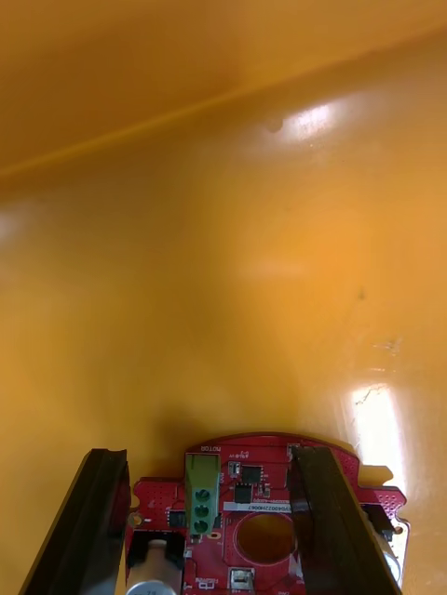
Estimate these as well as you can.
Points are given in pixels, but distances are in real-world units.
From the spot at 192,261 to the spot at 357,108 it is 5cm.
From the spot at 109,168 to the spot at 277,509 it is 11cm.
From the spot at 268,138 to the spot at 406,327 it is 6cm.
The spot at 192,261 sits 10cm from the camera.
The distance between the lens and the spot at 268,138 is 9cm.
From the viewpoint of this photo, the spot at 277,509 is 12cm away.
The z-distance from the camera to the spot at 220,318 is 10cm.
